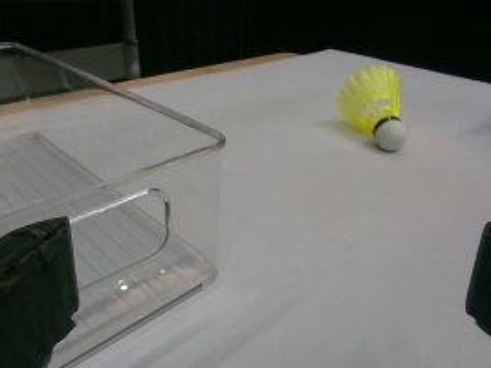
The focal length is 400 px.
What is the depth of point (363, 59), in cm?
65.8
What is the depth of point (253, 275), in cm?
21.8
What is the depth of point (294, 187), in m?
0.300
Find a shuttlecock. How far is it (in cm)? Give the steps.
Location: (367, 99)
Endpoints: (344, 113), (398, 106)
Apparent size = √((398 − 344)² + (113 − 106)²) = 54 px
True size ≈ 5.0 cm
Depth = focal length × true size / apparent size = 400 × 5.0 / 54 = 37.0 cm
